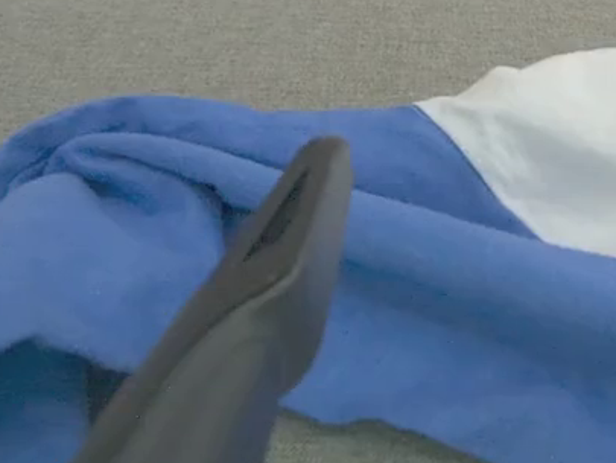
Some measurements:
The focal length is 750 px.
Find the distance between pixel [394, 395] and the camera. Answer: 17.1 cm.
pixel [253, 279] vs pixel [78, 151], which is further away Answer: Pixel [78, 151].
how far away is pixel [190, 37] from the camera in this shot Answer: 28.3 cm.
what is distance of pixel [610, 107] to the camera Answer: 18.8 cm.
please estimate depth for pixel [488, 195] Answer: 19.5 cm.
